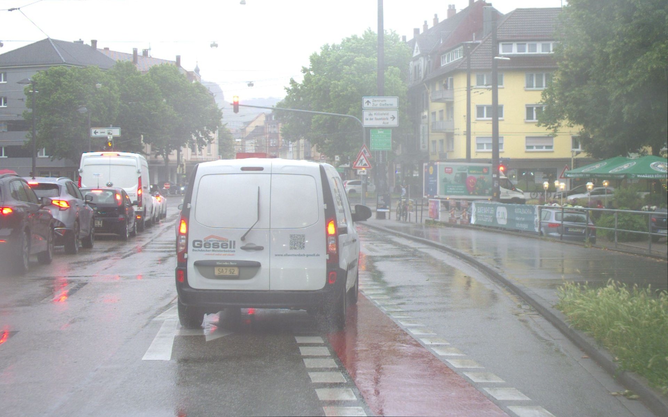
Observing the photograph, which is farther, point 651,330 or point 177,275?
point 177,275

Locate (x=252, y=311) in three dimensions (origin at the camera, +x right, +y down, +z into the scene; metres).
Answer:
(-0.77, 1.03, 11.56)

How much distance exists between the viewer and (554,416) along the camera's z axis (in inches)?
313

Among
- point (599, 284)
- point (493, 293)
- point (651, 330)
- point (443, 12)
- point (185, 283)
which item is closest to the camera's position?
point (651, 330)

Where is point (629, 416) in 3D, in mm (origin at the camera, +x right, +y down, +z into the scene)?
(2011, 1424, 8060)

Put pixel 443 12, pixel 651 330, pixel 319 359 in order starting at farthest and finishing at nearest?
pixel 443 12 → pixel 319 359 → pixel 651 330

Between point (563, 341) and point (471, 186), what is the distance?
63.2 metres

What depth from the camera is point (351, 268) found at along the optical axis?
38.8 ft

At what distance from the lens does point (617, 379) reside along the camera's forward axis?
9.60 m

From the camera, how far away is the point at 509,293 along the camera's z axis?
56.5 feet

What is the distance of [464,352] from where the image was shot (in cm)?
1104

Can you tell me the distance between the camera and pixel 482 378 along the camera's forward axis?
951 cm

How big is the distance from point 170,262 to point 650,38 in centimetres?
2473

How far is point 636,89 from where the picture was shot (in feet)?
109

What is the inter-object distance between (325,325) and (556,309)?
3516 millimetres

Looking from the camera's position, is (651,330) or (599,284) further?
(599,284)

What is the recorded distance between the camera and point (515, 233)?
34.0 meters

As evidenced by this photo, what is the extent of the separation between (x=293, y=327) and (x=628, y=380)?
140 inches

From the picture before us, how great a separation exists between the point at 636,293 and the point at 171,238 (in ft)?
15.9

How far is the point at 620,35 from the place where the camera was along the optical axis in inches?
1426

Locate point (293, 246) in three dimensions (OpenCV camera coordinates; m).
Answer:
(-0.37, 0.41, 11.59)

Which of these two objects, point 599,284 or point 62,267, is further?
point 62,267

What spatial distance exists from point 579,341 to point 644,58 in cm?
2318
